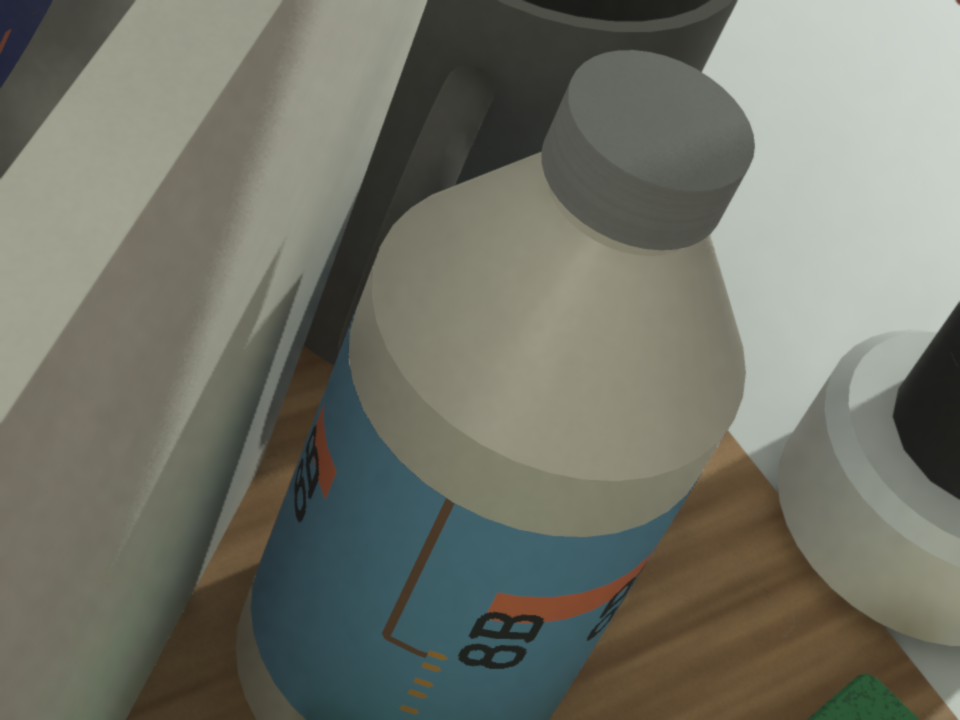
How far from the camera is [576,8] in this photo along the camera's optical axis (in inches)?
19.21

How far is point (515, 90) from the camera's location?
1.338 ft

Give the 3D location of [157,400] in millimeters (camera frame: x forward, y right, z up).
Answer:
(247, -38, -5)

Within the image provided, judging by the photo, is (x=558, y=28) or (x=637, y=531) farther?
(x=558, y=28)

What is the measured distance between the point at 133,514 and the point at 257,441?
0.469 ft

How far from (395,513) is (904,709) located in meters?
0.121

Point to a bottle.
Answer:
(510, 417)

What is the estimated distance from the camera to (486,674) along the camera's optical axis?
371 millimetres

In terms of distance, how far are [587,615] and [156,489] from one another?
0.106 metres

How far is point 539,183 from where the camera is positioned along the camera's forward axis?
325 mm

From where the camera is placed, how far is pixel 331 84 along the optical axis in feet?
0.907

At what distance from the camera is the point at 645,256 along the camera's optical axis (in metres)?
0.319

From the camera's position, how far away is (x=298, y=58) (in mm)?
236

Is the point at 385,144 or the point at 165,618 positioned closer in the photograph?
the point at 165,618

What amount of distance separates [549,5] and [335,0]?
25.2 cm

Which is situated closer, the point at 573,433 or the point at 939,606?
the point at 573,433

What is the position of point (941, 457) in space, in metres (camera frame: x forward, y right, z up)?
(0.452, 0.100, -0.021)

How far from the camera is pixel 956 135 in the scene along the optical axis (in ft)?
1.974
